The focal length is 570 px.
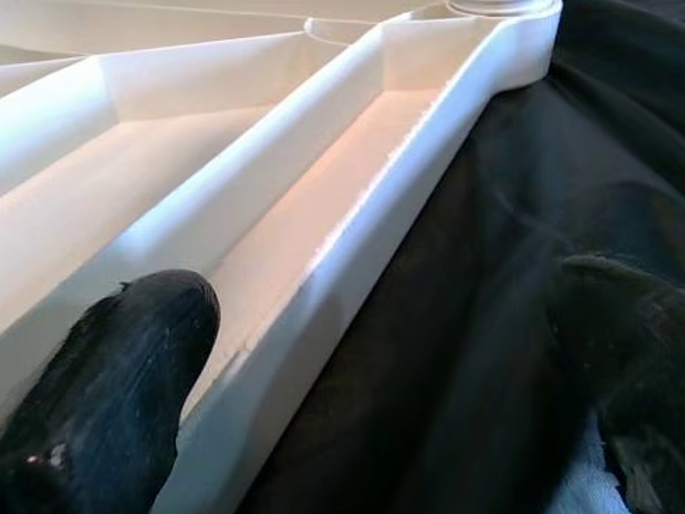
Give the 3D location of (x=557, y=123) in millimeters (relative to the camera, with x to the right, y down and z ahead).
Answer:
(87, -54, 226)

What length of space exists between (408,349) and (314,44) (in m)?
0.151

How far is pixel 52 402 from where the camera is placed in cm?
6.1

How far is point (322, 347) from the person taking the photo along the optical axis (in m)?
0.136

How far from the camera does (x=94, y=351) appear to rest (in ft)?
0.220

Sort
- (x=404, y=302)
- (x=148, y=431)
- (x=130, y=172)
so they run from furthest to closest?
(x=130, y=172), (x=404, y=302), (x=148, y=431)

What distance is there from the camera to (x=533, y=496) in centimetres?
9.7

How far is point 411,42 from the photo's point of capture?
0.790ft

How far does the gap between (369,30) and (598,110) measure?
10.2 centimetres

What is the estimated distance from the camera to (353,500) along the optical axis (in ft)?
0.369

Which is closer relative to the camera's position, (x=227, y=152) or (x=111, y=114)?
(x=227, y=152)

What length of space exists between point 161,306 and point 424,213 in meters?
0.121

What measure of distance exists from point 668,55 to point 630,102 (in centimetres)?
3.2

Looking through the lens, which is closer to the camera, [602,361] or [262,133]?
[602,361]

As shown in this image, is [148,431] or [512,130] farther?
[512,130]

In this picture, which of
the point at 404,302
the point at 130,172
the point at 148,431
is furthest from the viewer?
the point at 130,172

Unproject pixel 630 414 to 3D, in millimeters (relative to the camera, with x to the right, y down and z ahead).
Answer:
(39, 21, 78)

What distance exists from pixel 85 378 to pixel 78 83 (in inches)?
7.88

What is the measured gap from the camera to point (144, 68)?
23.5 cm

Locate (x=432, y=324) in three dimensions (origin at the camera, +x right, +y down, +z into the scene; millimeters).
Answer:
(23, 17, 147)

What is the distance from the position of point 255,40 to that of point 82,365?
0.651 feet

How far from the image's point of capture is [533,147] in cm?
21.1

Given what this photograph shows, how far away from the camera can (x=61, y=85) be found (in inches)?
8.69
